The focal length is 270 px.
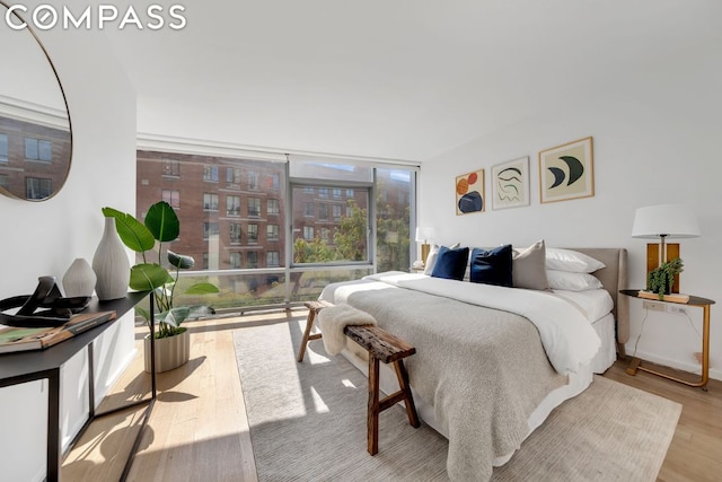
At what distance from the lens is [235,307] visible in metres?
4.06

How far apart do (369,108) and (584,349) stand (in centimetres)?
275

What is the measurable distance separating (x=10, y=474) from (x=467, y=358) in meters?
1.91

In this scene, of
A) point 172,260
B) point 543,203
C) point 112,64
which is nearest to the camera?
point 112,64

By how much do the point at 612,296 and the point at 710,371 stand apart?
726 mm

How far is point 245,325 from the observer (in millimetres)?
3512

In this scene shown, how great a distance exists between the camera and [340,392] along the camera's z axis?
2.00 meters

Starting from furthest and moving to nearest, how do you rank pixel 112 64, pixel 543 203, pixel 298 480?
pixel 543 203 → pixel 112 64 → pixel 298 480

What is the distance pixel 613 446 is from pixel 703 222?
1836 millimetres

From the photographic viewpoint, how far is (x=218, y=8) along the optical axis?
5.42ft

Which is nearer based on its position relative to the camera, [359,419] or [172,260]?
[359,419]

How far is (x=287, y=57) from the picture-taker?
6.89 ft

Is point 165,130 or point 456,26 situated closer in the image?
point 456,26

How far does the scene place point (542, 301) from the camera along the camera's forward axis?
1.81 meters

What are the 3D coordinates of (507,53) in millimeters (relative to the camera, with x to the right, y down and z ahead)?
(1101, -1411, 2070)

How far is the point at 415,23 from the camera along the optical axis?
1776mm

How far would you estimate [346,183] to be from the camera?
4.71 meters

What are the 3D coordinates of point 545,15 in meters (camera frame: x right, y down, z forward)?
(1.15, -1.41, 1.71)

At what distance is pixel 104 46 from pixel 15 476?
7.98ft

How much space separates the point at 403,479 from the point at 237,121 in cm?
352

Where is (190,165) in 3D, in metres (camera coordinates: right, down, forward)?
(-2.39, -1.06, 3.84)

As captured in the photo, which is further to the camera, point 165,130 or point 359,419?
point 165,130

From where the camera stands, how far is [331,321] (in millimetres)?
1866
